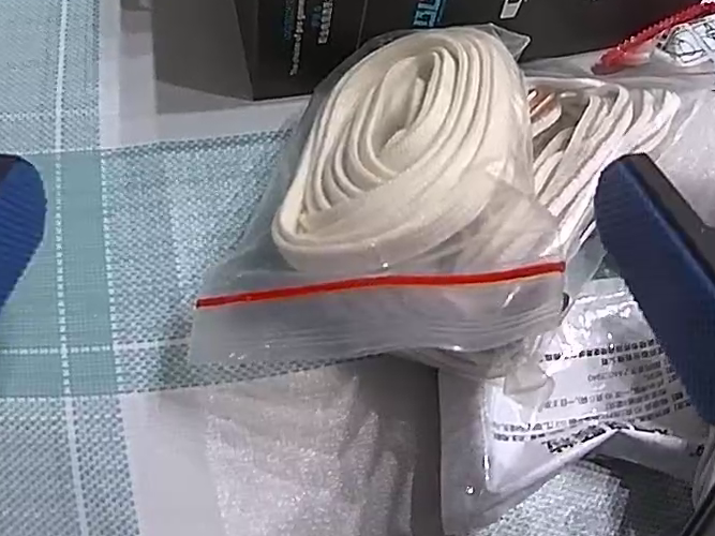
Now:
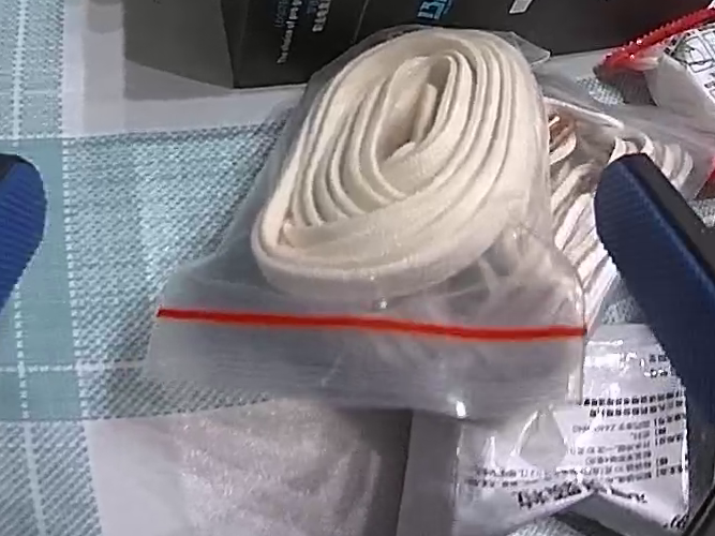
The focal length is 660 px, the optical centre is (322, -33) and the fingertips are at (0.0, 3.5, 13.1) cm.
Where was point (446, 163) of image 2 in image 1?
[433, 141]
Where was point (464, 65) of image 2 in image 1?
[447, 57]
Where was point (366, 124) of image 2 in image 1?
[364, 119]
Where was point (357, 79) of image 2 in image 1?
[356, 82]
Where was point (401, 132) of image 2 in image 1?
[395, 122]
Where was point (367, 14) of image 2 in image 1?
[365, 24]
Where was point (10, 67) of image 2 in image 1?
[51, 91]
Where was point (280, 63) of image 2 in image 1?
[292, 75]
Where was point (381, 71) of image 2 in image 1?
[376, 72]
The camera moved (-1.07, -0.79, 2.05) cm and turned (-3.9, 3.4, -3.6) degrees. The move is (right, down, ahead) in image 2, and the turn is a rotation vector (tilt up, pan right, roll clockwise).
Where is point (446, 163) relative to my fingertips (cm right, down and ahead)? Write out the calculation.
Same point in image 1: (433, 141)
Lens distortion: small
Without the rotation = (433, 141) rotated by (3.9, -3.4, 3.6) degrees = (382, 98)
Shift in y = 98 - 163 = -65 px
Pixels from centre = 98 - (-33) = 131 px
Depth = (focal length * move down - pixels from centre * move ahead) / shift = (660 * (-0.79) - 131 * 2.05) / (-65) = (-521.4 - 268.55) / (-65) = -789.95 / (-65) = 12.2 cm
Right of the camera ≈ 2.4 cm
Down from the camera ≈ 3.8 cm
From the fingertips = (right, down, depth) - fingertips = (2.4, 3.8, 12.2) - (0.0, 3.5, 13.1) = (2.4, 0.3, -0.9) cm
Between the fingers? maybe
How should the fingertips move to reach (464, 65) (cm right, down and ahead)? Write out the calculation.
Same point in image 1: (447, 57)
Lens distortion: small
Without the rotation = (447, 57) rotated by (3.9, -3.4, 3.6) degrees = (402, 17)
Shift in x = 402 - 464 = -62 px
Pixels from centre = 402 - 322 = 80 px
Depth = (focal length * move right - pixels from centre * move ahead) / shift = (660 * (-1.07) - 80 * 2.05) / (-62) = (-706.2 - 164) / (-62) = -870.2 / (-62) = 14.0 cm
Right of the camera = (x - centre x) * depth / focal length = (464 - 322) * 14.0 / 660 = 3.0 cm
Down from the camera = (y - centre y) * depth / focal length = (65 - (-33)) * 14.0 / 660 = 2.1 cm
From the fingertips = (right, down, depth) - fingertips = (3.0, 2.1, 14.0) - (0.0, 3.5, 13.1) = (3.0, -1.4, 0.9) cm
Between the fingers? maybe
